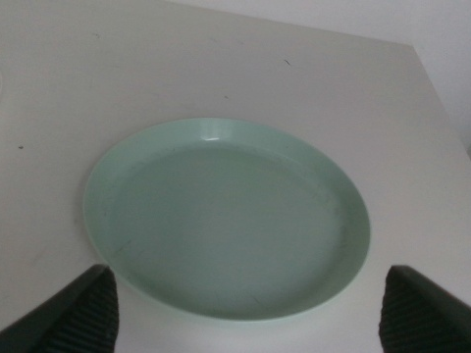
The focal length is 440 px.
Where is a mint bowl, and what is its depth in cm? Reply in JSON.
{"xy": [225, 216], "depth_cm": 31.3}
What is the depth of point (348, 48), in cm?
56.4
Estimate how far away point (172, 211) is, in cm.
30.9
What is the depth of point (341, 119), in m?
0.436
